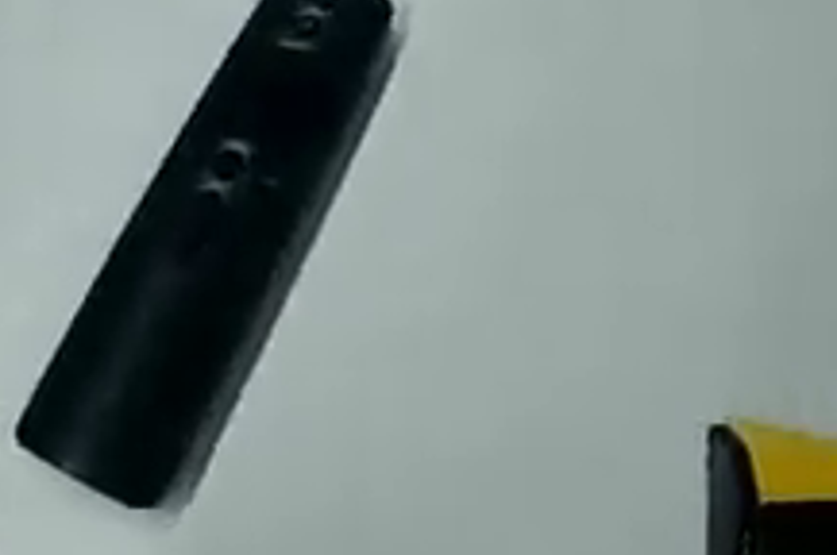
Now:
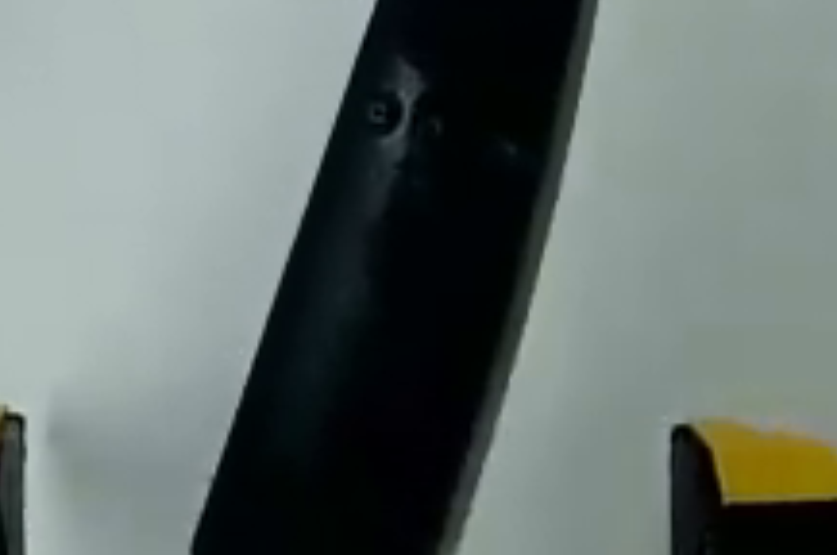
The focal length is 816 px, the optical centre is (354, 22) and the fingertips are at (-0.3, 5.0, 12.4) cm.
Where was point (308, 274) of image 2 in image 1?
[137, 267]
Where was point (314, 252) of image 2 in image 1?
[141, 254]
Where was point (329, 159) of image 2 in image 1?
[149, 199]
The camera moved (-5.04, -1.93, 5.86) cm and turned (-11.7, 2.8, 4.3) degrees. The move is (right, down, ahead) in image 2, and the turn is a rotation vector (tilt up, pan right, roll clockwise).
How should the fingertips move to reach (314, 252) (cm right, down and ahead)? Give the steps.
Same point in image 1: (141, 254)
Lens distortion: small
Without the rotation = (141, 254) rotated by (11.7, -2.8, -4.3) degrees = (118, 100)
Shift in x = 118 - 314 = -196 px
Pixels from centre = 118 - 354 = -236 px
Depth = (focal length * move right - pixels from centre * move ahead) / shift = (816 * (-5.04) - (-236) * 5.86) / (-196) = (-4112.64 - (-1382.96)) / (-196) = -2729.68 / (-196) = 13.9 cm
Right of the camera = (x - centre x) * depth / focal length = (314 - 354) * 13.9 / 816 = -0.7 cm
Down from the camera = (y - centre y) * depth / focal length = (252 - 22) * 13.9 / 816 = 3.9 cm
Offset = (right, down, depth) - fingertips = (-0.7, 3.9, 13.9) - (-0.3, 5.0, 12.4) = (-0.4, -1.1, 1.5) cm
Between the fingers? maybe
